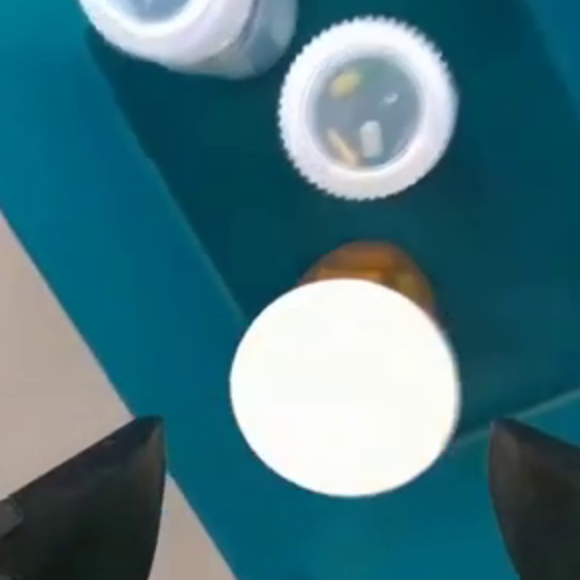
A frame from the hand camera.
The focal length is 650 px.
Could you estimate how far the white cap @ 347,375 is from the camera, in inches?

Roughly 4.5 in.

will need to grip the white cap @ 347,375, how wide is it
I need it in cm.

I'd say 4.0 cm.

